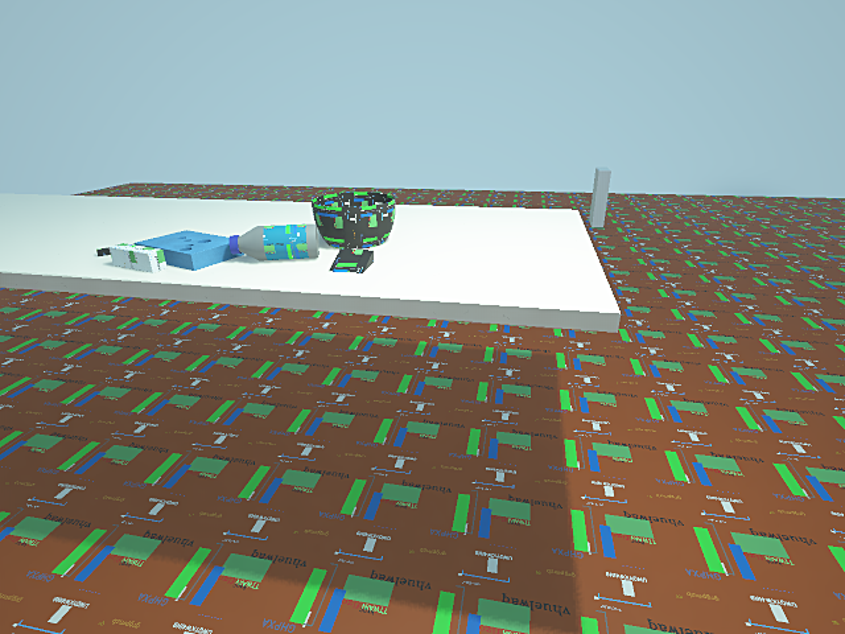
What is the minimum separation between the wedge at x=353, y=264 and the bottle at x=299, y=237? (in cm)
3.5
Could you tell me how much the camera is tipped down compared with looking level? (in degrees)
24
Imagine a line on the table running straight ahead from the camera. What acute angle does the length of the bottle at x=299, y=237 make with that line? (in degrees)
82
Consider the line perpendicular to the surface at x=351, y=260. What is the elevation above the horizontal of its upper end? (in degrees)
71
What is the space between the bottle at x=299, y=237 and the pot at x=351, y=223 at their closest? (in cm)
1.9
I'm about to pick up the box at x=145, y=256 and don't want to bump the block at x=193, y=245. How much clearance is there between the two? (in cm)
1.2
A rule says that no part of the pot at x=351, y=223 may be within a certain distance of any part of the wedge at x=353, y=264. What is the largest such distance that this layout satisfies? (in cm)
5.1
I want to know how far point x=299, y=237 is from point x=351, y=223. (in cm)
9.5
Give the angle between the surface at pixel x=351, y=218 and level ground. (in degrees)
86
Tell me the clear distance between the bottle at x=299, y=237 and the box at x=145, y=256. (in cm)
9.9
